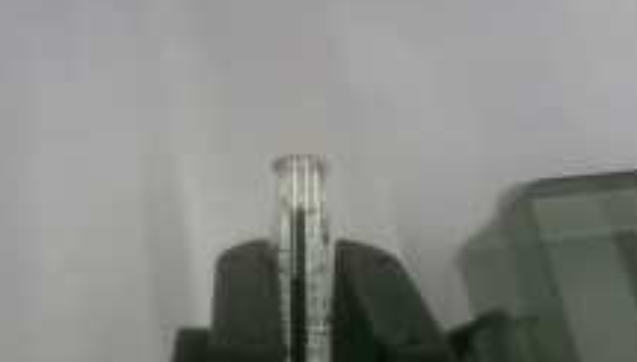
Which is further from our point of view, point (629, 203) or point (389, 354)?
point (629, 203)

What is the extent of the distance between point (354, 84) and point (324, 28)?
21mm

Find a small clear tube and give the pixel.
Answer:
(297, 250)

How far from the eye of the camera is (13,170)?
0.17 metres

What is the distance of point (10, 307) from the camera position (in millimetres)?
152

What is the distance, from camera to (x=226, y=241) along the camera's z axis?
0.17 meters

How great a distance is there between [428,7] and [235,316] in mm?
167

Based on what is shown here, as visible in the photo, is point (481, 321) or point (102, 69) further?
point (102, 69)

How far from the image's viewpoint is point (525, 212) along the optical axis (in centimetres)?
14.7

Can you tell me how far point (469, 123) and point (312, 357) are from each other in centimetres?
13.2

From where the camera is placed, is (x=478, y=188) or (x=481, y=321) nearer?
(x=481, y=321)

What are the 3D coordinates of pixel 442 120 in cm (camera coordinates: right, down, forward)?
(3.7, -1.8, 20.3)

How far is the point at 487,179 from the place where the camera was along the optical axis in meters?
0.20

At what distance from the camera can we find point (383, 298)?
0.08 metres

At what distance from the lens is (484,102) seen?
20.9 centimetres

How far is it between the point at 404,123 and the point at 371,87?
0.01 metres

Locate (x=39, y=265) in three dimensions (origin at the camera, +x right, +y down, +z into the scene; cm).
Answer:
(-7.2, 2.1, 15.8)

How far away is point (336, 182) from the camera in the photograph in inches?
7.32
